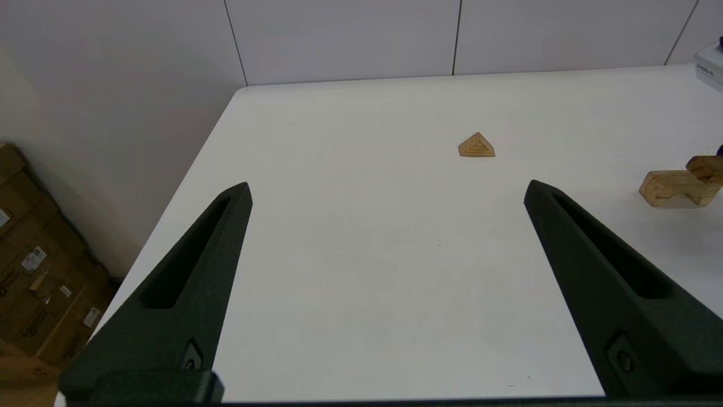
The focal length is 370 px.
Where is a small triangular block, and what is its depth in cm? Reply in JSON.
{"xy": [475, 147], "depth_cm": 49.5}
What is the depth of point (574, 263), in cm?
9.7
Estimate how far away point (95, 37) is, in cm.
64.1
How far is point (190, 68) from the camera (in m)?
0.683
